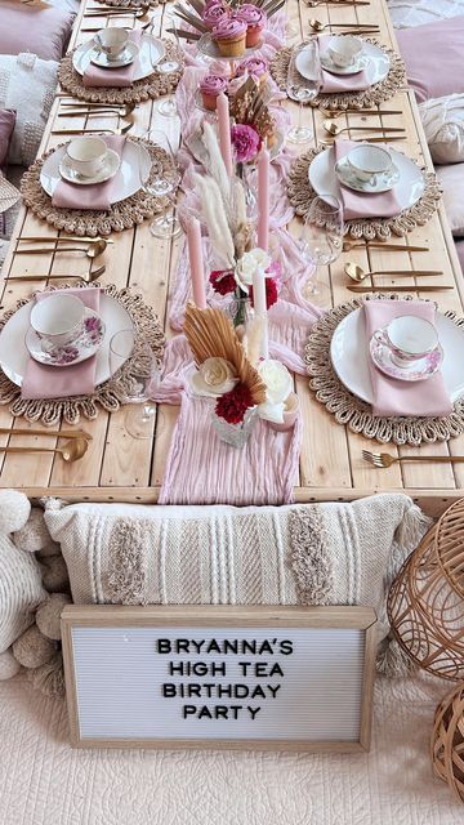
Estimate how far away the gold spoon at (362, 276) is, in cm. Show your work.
Edges: (344, 266), (442, 275)
Real size parallel to the image plane ~ 20.1 cm
Apparent size = sqrt((442 - 344)**2 + (275 - 266)**2) = 98 px
Focal length ~ 850 px
Distance = focal length * real size / apparent size = 850 * 20.1 / 98 = 174.3 cm
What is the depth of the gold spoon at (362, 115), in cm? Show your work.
Edges: (323, 116), (402, 112)
Real size parallel to the image plane ~ 20.1 cm
Apparent size = sqrt((402 - 323)**2 + (116 - 112)**2) = 79 px
Distance = focal length * real size / apparent size = 850 * 20.1 / 79 = 216.3 cm
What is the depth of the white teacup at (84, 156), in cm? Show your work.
Edges: (86, 135), (86, 177)
Real size parallel to the image plane ~ 9.8 cm
Apparent size = 177 - 135 = 42 px
Distance = focal length * real size / apparent size = 850 * 9.8 / 42 = 198.3 cm
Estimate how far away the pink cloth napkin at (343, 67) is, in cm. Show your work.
Edges: (343, 34), (343, 92)
Real size parallel to the image plane ~ 14.9 cm
Apparent size = 92 - 34 = 58 px
Distance = focal length * real size / apparent size = 850 * 14.9 / 58 = 218.4 cm
